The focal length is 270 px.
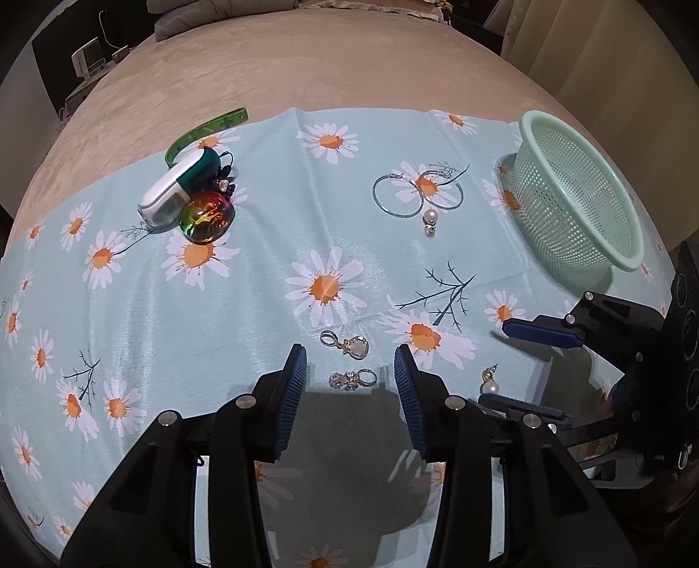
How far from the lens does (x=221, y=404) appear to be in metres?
0.137

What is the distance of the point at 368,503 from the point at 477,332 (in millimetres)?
138

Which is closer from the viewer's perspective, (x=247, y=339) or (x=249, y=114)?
(x=247, y=339)

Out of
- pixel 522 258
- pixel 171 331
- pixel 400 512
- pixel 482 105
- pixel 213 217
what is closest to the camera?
pixel 400 512

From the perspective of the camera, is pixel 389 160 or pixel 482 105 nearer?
pixel 389 160

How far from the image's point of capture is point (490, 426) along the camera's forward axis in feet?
0.227

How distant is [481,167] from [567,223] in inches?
4.71

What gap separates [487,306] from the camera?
18.6 centimetres

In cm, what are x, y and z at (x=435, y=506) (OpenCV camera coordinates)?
(5.5, 14.2, 12.4)

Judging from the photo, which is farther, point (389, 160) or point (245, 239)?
point (389, 160)

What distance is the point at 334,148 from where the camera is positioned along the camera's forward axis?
0.226 m

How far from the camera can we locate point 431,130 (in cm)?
25.9

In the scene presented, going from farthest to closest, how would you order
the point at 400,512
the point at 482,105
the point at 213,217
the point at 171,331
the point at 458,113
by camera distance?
the point at 482,105 → the point at 458,113 → the point at 213,217 → the point at 171,331 → the point at 400,512

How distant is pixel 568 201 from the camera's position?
0.154 m

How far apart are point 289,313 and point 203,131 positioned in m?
0.220

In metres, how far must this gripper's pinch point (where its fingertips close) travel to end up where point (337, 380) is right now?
0.033

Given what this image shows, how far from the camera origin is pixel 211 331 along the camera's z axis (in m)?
0.156

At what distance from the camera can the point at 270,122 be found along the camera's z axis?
23.2 centimetres

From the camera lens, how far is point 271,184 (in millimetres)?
207

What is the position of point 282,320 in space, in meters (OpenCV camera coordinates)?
(-0.042, 0.022, 0.166)

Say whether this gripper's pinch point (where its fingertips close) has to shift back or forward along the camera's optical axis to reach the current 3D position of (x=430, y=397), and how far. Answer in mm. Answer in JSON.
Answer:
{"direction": "back", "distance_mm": 47}

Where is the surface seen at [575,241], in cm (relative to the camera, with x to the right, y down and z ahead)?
(19.6, -3.8, 17.1)

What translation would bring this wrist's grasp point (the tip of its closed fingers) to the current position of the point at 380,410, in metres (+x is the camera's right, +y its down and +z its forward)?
(0.019, 0.040, 0.018)

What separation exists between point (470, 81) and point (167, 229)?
54.3 centimetres

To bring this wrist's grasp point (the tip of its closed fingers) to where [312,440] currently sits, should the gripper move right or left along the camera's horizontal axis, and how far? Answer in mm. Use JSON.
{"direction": "left", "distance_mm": 21}

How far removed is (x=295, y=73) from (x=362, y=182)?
24.6 centimetres

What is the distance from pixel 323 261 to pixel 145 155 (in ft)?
0.831
